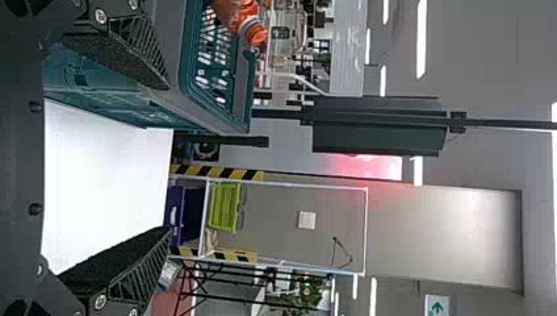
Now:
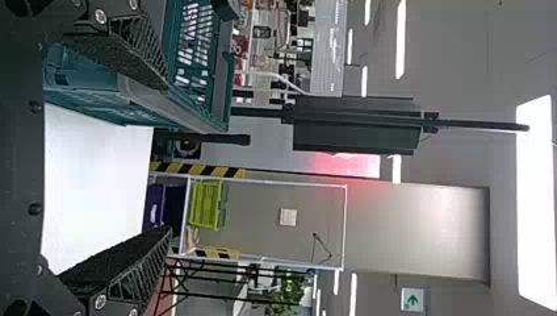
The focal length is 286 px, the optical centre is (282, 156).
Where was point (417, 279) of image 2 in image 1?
[442, 286]
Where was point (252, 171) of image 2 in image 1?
[271, 174]
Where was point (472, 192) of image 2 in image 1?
[502, 196]
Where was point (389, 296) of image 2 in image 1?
[411, 303]
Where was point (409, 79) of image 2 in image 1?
[430, 78]
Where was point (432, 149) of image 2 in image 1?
[460, 150]
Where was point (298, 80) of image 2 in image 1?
[315, 82]
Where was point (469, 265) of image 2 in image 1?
[500, 272]
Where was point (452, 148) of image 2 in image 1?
[478, 149]
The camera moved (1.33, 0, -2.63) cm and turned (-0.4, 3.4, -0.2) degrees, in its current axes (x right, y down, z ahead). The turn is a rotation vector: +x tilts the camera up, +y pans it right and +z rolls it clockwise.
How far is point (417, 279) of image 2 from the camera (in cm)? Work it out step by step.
Same point in image 1: (442, 286)
Lens distortion: small
Without the rotation = (442, 286) rotated by (0.4, -3.4, 0.2) degrees = (420, 280)
Parallax in x = 420 - 417 = 3 px, too small to triangulate
Estimated depth ≈ 305.4 cm
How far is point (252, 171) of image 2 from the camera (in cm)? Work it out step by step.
Same point in image 1: (271, 174)
Lens distortion: small
Without the rotation = (271, 174) rotated by (0.4, -3.4, 0.2) degrees = (254, 172)
Parallax in x = 254 - 252 = 2 px, too small to triangulate
Estimated depth ≈ 232.3 cm
